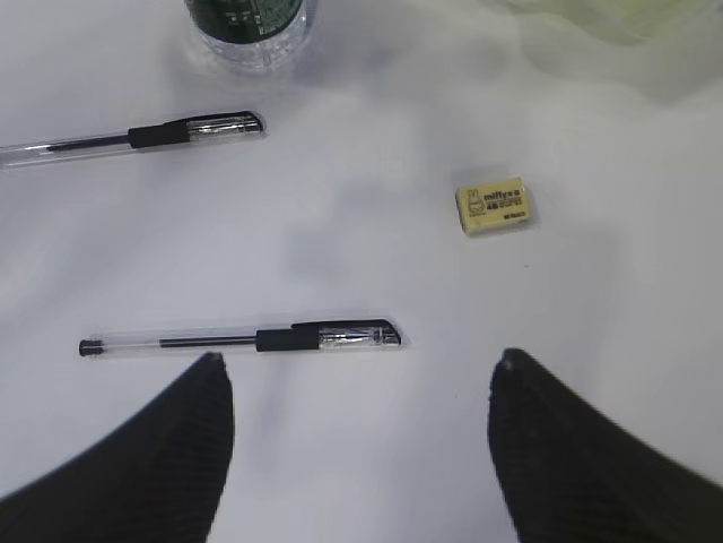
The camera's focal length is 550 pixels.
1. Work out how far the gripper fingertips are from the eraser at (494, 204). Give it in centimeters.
17.1
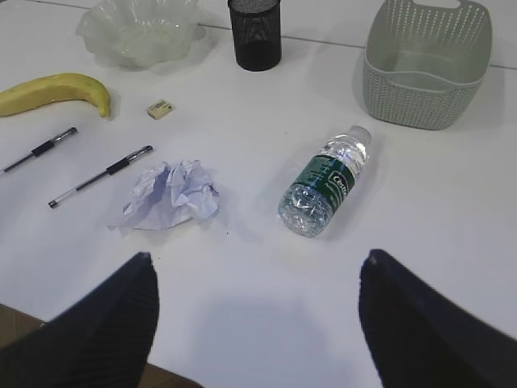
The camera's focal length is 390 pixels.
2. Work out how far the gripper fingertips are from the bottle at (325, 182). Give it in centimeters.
32.8
